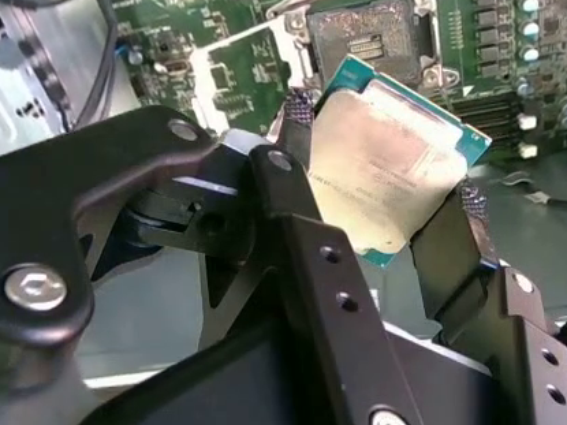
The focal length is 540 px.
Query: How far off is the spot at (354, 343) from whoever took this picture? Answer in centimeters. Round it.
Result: 7cm.
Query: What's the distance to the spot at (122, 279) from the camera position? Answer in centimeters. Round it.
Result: 35cm.
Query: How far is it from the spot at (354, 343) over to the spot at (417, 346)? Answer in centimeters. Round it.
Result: 2cm.
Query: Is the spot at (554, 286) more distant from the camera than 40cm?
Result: No.
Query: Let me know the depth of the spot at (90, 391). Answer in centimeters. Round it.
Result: 7cm.
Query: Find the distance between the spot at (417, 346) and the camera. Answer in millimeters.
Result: 87mm.
